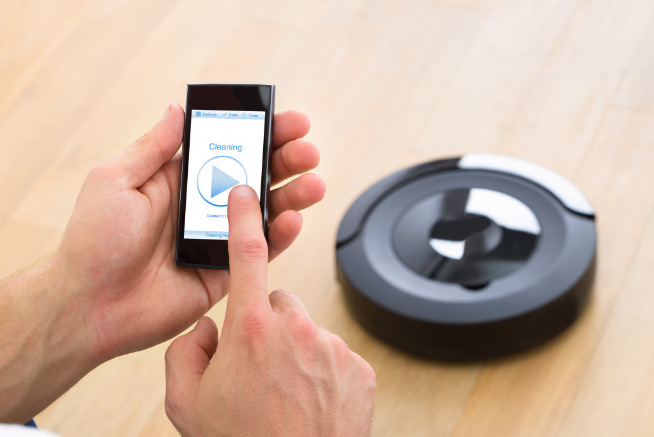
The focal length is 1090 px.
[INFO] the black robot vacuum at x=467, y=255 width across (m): 0.34
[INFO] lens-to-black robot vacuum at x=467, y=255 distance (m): 1.44
